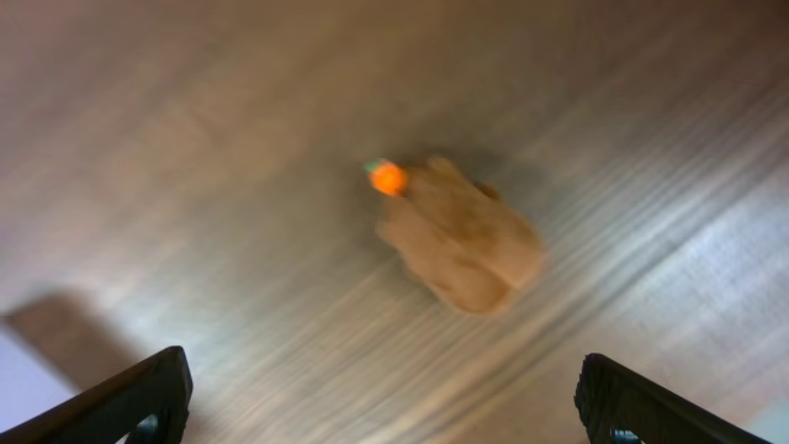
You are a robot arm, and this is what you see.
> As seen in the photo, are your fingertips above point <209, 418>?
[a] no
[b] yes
b
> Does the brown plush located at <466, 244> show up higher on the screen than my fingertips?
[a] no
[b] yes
b
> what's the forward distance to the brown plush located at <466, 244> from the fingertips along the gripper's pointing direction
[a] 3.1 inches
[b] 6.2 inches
b
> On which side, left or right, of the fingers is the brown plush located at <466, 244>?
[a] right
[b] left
a
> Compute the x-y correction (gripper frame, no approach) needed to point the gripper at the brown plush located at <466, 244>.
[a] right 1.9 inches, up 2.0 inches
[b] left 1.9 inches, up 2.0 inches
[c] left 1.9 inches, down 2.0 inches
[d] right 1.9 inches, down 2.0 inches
d
